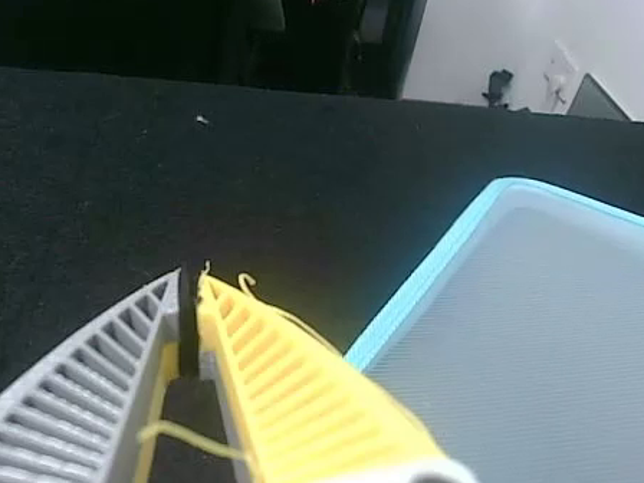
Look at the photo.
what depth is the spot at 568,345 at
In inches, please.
About 13.0 inches.

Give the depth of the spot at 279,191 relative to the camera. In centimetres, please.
It's roughly 38.8 centimetres from the lens.

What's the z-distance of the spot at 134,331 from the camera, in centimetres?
It's about 11.7 centimetres away.

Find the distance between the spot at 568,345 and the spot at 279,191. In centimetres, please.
They're about 17.1 centimetres apart.

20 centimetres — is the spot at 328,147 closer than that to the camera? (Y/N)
N.

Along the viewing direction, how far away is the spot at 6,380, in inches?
Its depth is about 10.2 inches.

